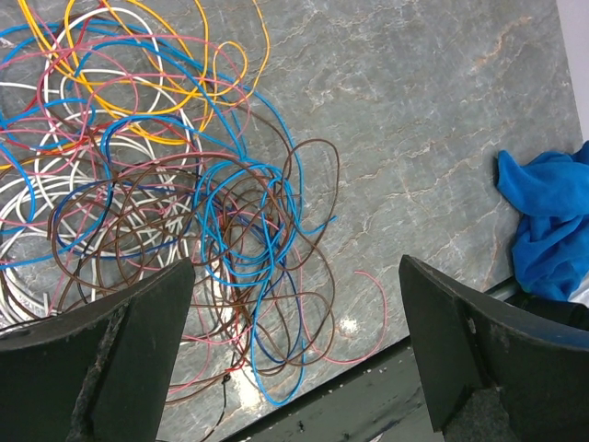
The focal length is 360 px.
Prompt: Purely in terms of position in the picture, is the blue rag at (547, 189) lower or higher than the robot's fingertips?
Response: higher

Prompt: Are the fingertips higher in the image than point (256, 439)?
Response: yes

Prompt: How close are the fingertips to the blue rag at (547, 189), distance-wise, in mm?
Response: 433

